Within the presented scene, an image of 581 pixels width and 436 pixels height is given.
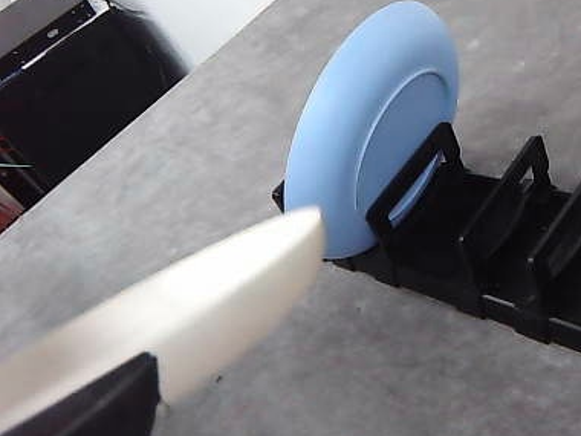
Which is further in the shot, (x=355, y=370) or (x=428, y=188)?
(x=428, y=188)

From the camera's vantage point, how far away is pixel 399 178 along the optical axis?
1.640 feet

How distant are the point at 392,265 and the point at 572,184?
0.156 m

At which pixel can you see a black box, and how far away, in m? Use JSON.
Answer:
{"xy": [31, 72], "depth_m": 1.658}

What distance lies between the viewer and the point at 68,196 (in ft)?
2.976

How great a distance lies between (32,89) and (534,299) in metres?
1.488

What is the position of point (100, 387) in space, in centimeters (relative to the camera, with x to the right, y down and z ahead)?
(-2.9, 2.6, 11.2)

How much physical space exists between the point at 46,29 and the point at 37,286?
109.6 cm

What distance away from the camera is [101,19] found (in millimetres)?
1723

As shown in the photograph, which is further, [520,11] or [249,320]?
[520,11]

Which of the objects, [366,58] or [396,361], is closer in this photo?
[366,58]

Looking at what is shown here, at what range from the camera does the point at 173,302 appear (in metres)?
0.363

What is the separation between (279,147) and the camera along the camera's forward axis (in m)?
0.758

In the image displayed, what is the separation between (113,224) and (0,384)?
463 mm

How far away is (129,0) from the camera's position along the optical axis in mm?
1798

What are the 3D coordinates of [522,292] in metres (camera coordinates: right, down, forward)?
(0.156, 0.051, 0.455)

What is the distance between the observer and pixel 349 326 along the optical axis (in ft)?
1.724

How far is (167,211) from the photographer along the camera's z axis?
2.530ft
